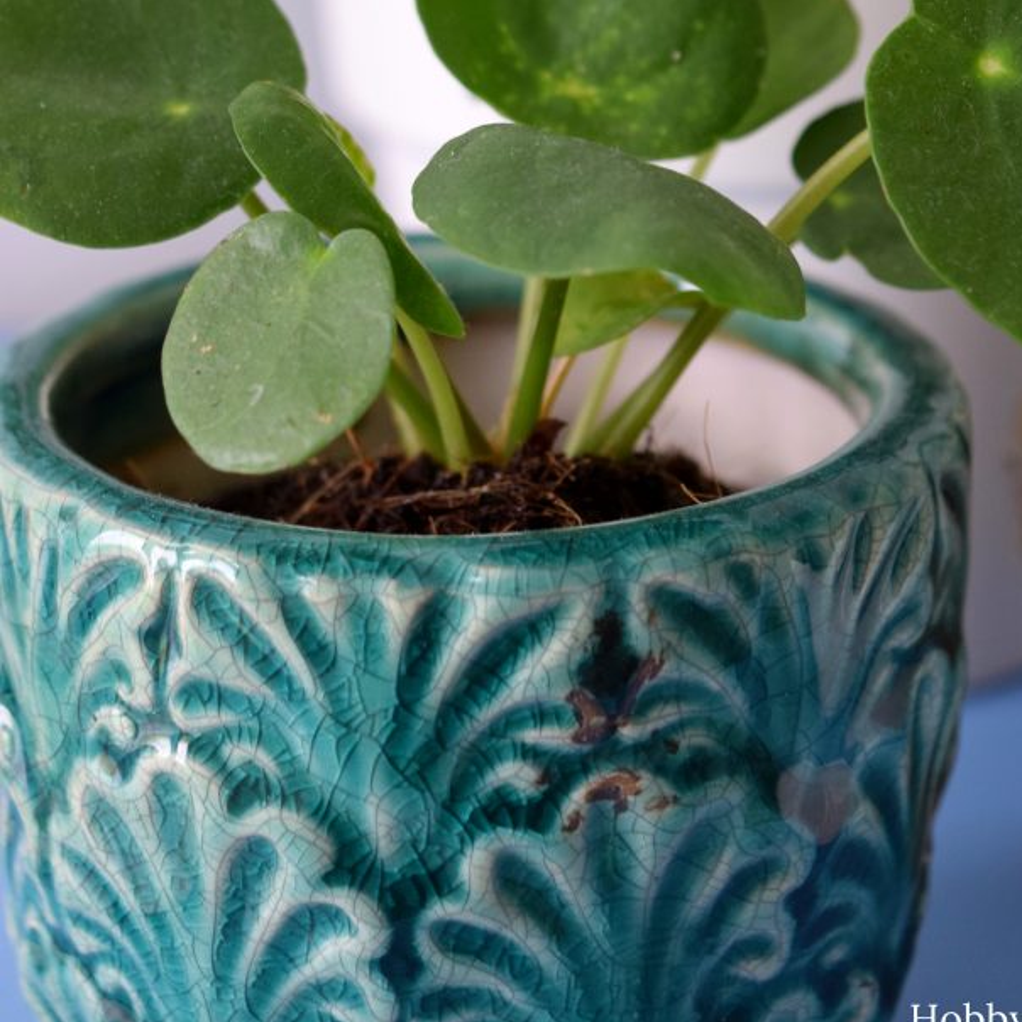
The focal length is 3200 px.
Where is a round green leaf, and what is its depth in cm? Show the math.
Position in the image: (601, 219)
Endpoints: (423, 173), (799, 276)
Span in pixels = sqrt((799 - 423)^2 + (276 - 173)^2) = 390 px
Real span: about 4.5 cm
Depth = focal length * real span / span in pixels = 3200 * 4.5 / 390 = 36.9 cm
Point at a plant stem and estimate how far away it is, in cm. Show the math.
Position in the image: (714, 315)
Endpoints: (601, 450), (867, 134)
Span in pixels = sqrt((867 - 601)^2 + (450 - 134)^2) = 413 px
Real span: about 5.6 cm
Depth = focal length * real span / span in pixels = 3200 * 5.6 / 413 = 43.4 cm
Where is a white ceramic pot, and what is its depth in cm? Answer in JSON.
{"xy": [750, 168], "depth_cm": 53.9}
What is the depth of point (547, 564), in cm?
38.0
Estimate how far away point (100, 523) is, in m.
0.39
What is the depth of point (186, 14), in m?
0.41
